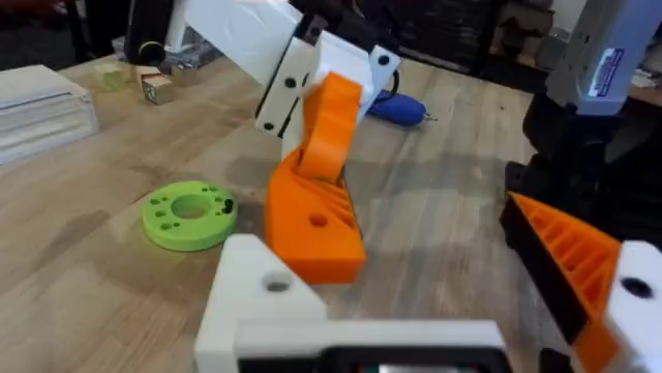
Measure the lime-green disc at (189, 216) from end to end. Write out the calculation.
True span ≈ 8.5 cm
Edge pixels: (143, 216), (236, 216)
Span in the image = 236 − 143 = 93 px
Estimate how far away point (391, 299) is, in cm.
34.5
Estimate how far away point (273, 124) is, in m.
0.26
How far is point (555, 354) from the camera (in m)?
0.32
